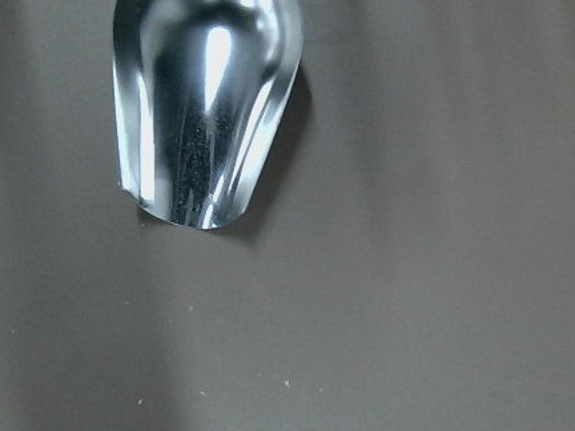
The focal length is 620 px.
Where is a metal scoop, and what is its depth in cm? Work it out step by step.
Location: (206, 37)
Opposite edges: (115, 98), (286, 98)
Apparent size = 286 − 115 = 171 px
Actual size ≈ 8.9 cm
Depth = focal length × actual size / apparent size = 620 × 8.9 / 171 = 32.3 cm
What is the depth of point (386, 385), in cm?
34.8
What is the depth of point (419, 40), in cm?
34.6
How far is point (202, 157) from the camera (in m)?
0.330
